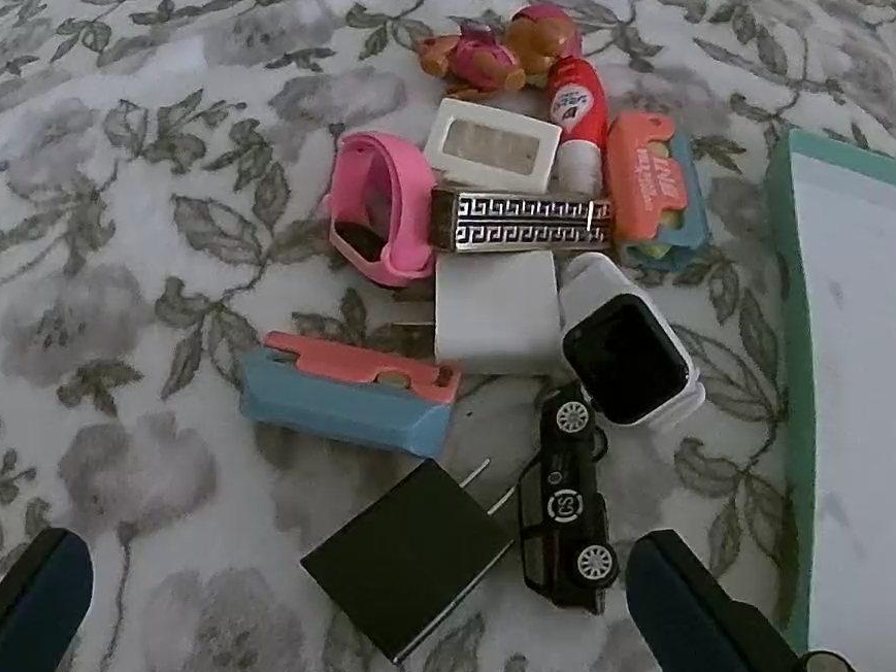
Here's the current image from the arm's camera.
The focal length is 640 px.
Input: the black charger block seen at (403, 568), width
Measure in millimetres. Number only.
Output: 50
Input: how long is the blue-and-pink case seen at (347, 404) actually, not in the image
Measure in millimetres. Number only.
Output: 72
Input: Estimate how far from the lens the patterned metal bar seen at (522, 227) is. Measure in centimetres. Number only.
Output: 20.9
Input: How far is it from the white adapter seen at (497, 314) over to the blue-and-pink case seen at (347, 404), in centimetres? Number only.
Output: 5.8
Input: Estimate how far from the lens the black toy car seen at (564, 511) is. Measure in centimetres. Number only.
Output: 17.2
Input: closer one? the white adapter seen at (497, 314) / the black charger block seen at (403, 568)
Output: black charger block
